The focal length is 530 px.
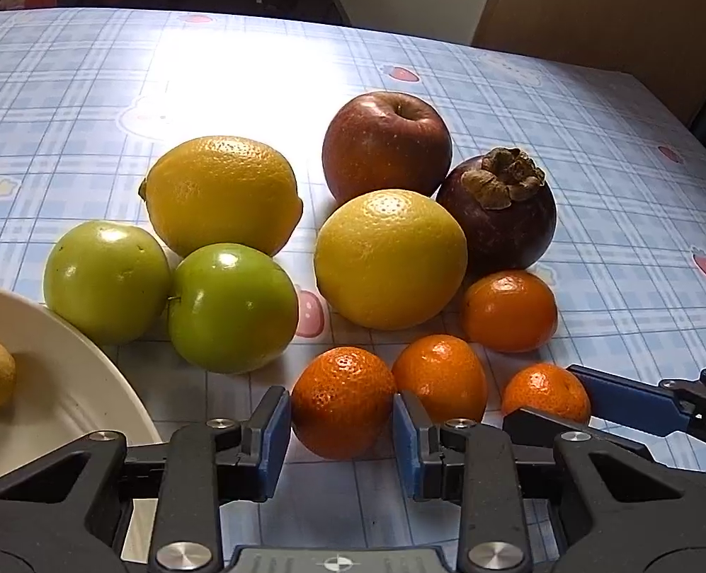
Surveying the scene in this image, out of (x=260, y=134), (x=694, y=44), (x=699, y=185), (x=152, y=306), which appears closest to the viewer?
(x=152, y=306)

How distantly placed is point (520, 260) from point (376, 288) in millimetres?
80

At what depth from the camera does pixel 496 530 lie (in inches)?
2.64

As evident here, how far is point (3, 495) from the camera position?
66 millimetres

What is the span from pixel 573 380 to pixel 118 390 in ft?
0.525

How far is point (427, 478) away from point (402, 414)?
2.8cm

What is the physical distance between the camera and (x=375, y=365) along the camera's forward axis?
156 millimetres

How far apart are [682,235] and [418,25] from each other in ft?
3.333

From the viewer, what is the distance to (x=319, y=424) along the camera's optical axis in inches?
5.80

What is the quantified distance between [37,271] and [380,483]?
16.5 centimetres

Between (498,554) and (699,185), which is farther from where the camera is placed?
(699,185)

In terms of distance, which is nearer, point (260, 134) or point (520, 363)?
point (520, 363)

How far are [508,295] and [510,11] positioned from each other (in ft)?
1.653

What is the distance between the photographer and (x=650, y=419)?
0.583 feet

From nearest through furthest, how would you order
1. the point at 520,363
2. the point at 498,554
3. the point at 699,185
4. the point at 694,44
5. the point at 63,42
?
the point at 498,554
the point at 520,363
the point at 63,42
the point at 699,185
the point at 694,44

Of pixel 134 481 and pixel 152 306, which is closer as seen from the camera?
pixel 134 481

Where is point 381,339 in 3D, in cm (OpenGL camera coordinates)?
(1.2, -2.2, -21.9)

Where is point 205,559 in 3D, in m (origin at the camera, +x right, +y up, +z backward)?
(-0.019, -0.036, -0.061)

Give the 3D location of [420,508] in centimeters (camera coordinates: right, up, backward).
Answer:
(2.4, -7.8, -17.4)

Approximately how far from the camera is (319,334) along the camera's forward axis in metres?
0.215

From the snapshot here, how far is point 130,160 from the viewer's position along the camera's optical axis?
258mm

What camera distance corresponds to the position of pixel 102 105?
0.285 m

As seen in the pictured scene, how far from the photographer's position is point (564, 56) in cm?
58.2
